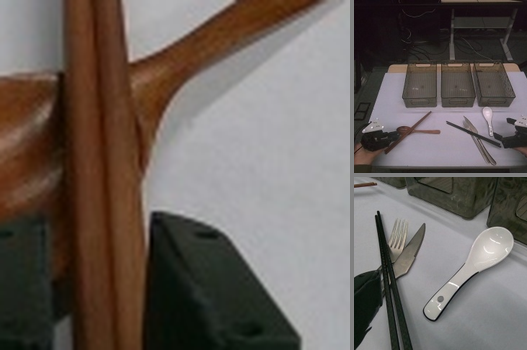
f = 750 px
the chopsticks at (95, 22) depth value ... 169mm
Distance (point (209, 192), the chopsticks at (95, 22)) ... 45mm
camera proximity point (209, 192) vs point (199, 330) ... point (199, 330)
point (109, 105) z-depth ... 148mm
point (320, 223) observed depth ... 173mm
true distance point (313, 161) to point (157, 71) ... 42mm
direct distance point (109, 105)–point (320, 223) ... 56mm
